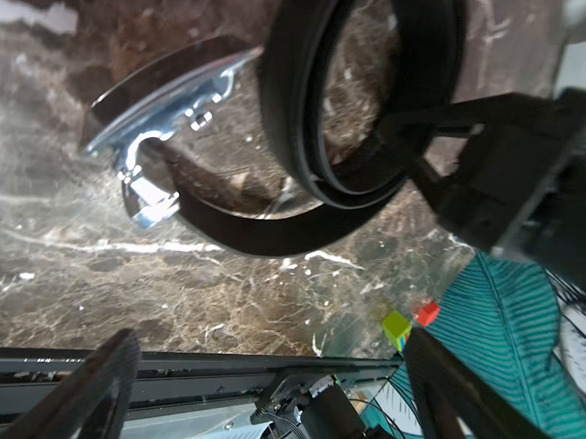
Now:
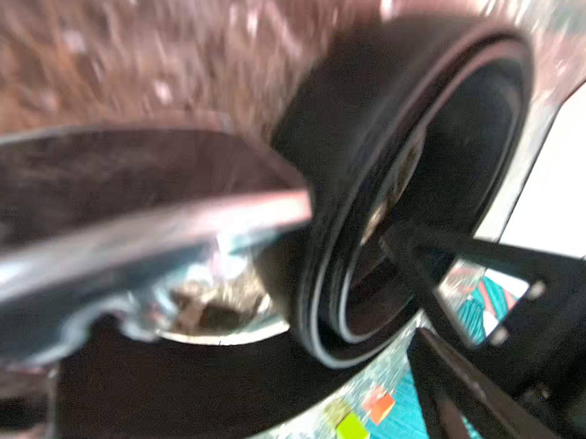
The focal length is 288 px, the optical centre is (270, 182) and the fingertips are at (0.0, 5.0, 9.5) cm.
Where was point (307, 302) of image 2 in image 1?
[295, 150]
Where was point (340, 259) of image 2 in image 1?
[313, 114]
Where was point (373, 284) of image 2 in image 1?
[368, 163]
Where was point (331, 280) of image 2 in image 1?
[311, 135]
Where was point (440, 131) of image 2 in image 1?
[406, 31]
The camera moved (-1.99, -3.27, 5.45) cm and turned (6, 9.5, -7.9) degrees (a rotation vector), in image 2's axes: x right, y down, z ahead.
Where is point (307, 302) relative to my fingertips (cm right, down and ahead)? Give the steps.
Same point in image 1: (295, 150)
Lens distortion: small, but non-square pixels can throw off triangulation
Depth by eye: about 8.2 cm
Right of the camera: about 1.1 cm
Down from the camera: about 3.2 cm
Offset = (right, down, depth) - fingertips = (1.1, 3.2, 8.2) - (0.0, 5.0, 9.5) = (1.1, -1.8, -1.3) cm
Between the fingers? no
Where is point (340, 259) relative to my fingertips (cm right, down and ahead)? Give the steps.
Same point in image 1: (313, 114)
Lens distortion: small, but non-square pixels can throw off triangulation
Depth by eye: about 7.7 cm
Right of the camera: about 1.9 cm
Down from the camera: about 1.9 cm
Offset = (right, down, depth) - fingertips = (1.9, 1.9, 7.7) - (0.0, 5.0, 9.5) = (1.9, -3.1, -1.8) cm
Between the fingers? no
